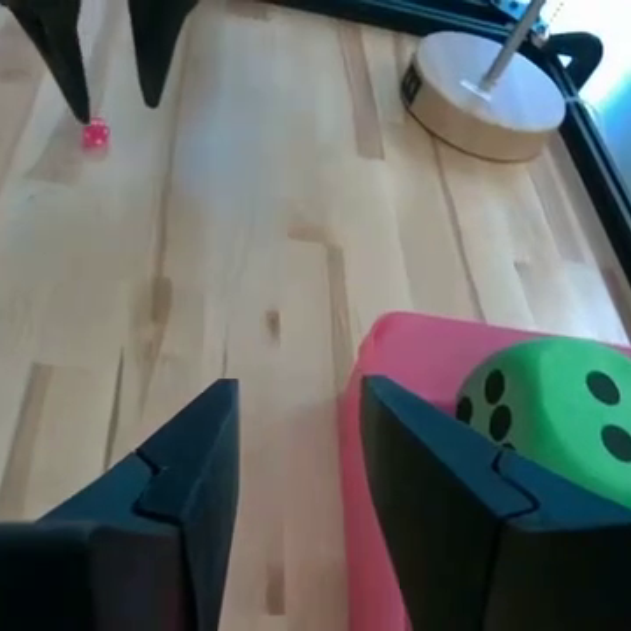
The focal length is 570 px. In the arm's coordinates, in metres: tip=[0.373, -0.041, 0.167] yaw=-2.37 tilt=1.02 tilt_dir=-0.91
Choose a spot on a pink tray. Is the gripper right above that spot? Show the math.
Pink tray: pixel (421, 349)
Going straight down, the gripper lands at: (210, 596)
Error right in the image ~ 0.097 m
Error up in the image ~ 0.108 m
Image right, in the arm's axes = (cos(yaw), sin(yaw)) = (cos(-2.37), sin(-2.37)) = (-0.717, -0.697)
Image up, in the arm's axes = (-sin(yaw), cos(yaw)) = (0.697, -0.717)
Move = error right * image right + error up * image up = 0.097 * (-0.717, -0.697) + 0.108 * (0.697, -0.717) = (0.006, -0.145) m
New position = tip + move = (0.373, -0.041) + (0.006, -0.145) = (0.379, -0.186) m
Distance to move = sqrt(0.006**2 + (-0.145)**2) = 0.145 m
Lined up (within 0.02 m)? 0.145 >= 0.02, so no
